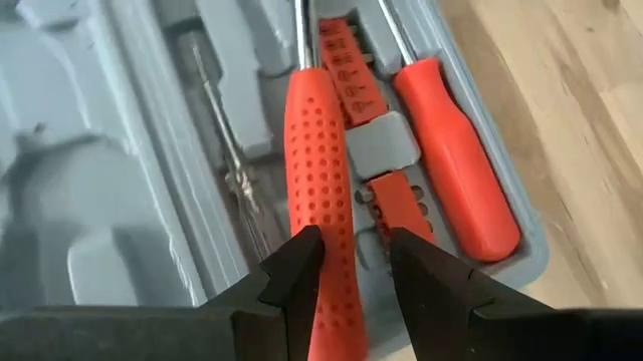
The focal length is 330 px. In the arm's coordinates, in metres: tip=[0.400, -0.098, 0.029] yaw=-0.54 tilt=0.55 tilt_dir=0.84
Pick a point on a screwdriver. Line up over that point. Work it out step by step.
Screwdriver: at (457, 171)
Where the gripper would land: (354, 240)
Offset right in the picture ≈ 0.044 m
Offset up in the picture ≈ 0.028 m
Picture right, in the arm's axes = (cos(yaw), sin(yaw)) = (cos(-0.54), sin(-0.54)) = (0.858, -0.514)
Picture up, in the arm's axes = (-sin(yaw), cos(yaw)) = (0.514, 0.858)
Move = offset right · picture right + offset up · picture up = 0.044 · (0.858, -0.514) + 0.028 · (0.514, 0.858) = (0.052, 0.001) m
Goal = tip + move = (0.400, -0.098) + (0.052, 0.001) = (0.452, -0.097) m
Distance to move = √(0.052² + 0.001²) = 0.052 m
Already lined up (within 0.02 m)? 0.052 ≥ 0.02, so no
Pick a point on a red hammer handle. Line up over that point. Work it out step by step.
Red hammer handle: at (322, 191)
Where the gripper would land: (354, 240)
Offset right in the picture ≈ -0.012 m
Offset up in the picture ≈ 0.016 m
Picture right, in the arm's axes = (cos(yaw), sin(yaw)) = (cos(-0.54), sin(-0.54)) = (0.858, -0.514)
Picture up, in the arm's axes = (-sin(yaw), cos(yaw)) = (0.514, 0.858)
Move = offset right · picture right + offset up · picture up = -0.012 · (0.858, -0.514) + 0.016 · (0.514, 0.858) = (-0.002, 0.020) m
Goal = tip + move = (0.400, -0.098) + (-0.002, 0.020) = (0.398, -0.078) m
Distance to move = √((-0.002)² + 0.020²) = 0.02010 m
Already lined up (within 0.02 m)? 0.02010 ≥ 0.02, so no
